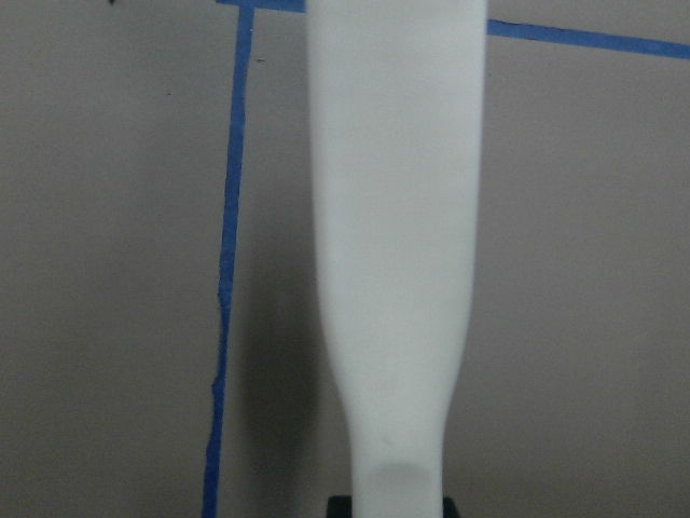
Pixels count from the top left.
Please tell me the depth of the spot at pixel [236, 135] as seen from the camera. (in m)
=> About 0.328 meters.
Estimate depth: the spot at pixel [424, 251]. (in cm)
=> About 14.2 centimeters.
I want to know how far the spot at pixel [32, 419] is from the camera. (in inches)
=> About 13.3 inches.
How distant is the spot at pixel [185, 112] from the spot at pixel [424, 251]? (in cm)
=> About 24.0 centimeters.
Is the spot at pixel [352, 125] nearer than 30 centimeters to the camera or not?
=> Yes.
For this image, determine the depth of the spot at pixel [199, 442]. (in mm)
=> About 349 millimeters.
